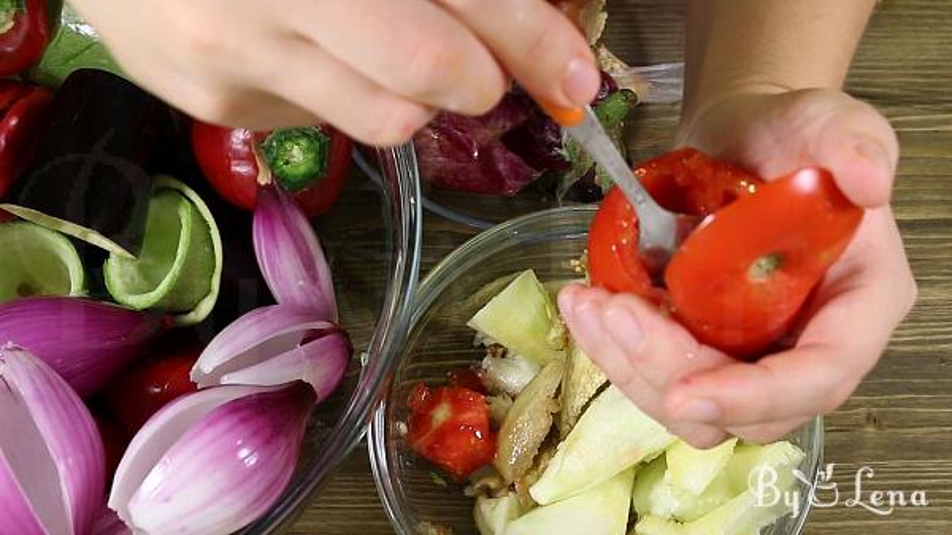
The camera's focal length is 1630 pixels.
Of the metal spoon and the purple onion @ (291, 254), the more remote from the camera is the purple onion.
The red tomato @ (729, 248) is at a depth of 475 millimetres.
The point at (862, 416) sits 675 millimetres from the camera.
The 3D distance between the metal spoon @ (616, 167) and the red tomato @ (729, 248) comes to 40 millimetres.
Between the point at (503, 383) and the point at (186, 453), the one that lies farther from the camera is the point at (503, 383).
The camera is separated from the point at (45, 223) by 607 millimetres.
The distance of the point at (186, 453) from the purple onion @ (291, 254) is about 88 millimetres.
